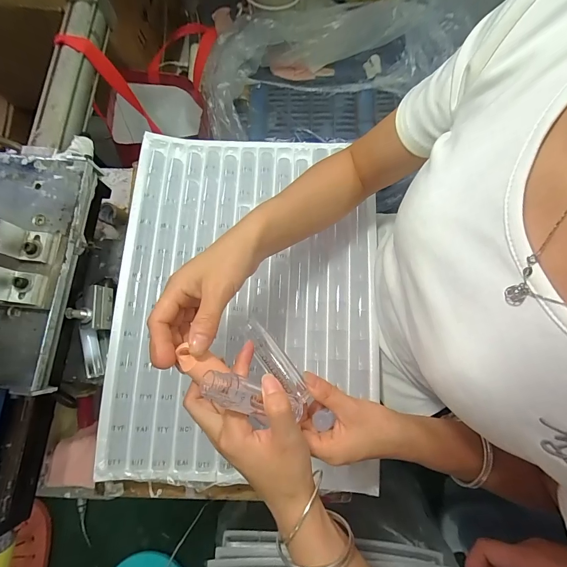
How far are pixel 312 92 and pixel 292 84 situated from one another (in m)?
0.061

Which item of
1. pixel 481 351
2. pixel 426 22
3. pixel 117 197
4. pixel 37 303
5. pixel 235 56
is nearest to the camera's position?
pixel 481 351

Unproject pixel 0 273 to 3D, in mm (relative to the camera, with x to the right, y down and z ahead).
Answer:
(-272, -9, 308)

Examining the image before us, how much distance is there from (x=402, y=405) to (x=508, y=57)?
37.8 cm

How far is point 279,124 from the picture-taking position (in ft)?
2.663

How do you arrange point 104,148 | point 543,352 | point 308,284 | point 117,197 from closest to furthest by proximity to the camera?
1. point 543,352
2. point 308,284
3. point 117,197
4. point 104,148

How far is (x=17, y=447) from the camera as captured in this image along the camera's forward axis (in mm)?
370

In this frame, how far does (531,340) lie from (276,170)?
379 millimetres

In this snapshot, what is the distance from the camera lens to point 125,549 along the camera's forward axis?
0.974m

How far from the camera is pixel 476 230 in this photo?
197 millimetres

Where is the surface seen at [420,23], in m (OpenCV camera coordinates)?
(0.276, -0.523, 0.645)

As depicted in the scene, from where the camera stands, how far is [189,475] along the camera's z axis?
39.2 cm

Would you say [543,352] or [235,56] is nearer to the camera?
[543,352]

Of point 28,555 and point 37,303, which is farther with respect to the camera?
point 28,555

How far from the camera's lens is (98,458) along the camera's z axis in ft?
1.252

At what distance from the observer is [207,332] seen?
251 millimetres

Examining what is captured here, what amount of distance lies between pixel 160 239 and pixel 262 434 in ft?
0.999

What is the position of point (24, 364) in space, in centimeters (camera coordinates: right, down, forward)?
(-26.0, 8.2, 32.2)

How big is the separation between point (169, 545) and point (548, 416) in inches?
46.36

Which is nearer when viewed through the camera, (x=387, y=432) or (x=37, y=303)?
(x=387, y=432)

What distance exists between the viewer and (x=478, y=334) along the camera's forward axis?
0.196 metres

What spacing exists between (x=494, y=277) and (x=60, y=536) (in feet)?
4.535

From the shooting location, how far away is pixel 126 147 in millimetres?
601
